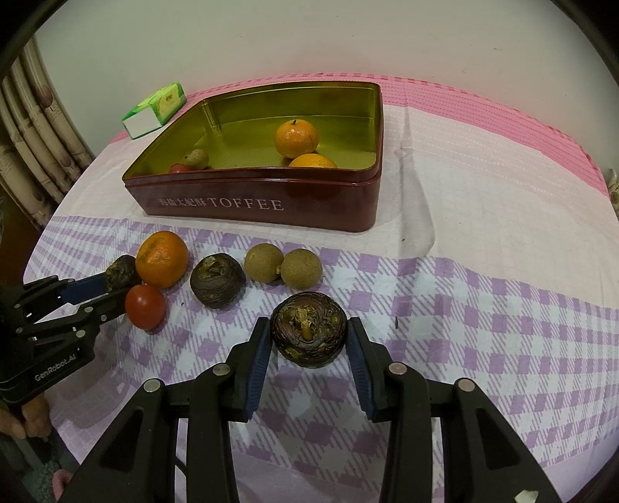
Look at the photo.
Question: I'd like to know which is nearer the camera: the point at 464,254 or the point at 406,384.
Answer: the point at 406,384

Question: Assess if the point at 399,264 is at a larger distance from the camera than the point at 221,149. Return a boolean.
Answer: false

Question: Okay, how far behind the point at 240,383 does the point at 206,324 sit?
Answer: ~2.7 inches

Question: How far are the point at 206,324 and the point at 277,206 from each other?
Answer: ~3.5 inches

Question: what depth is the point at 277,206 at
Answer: ~6.1 inches

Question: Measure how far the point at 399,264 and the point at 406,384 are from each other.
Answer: ~3.5 inches

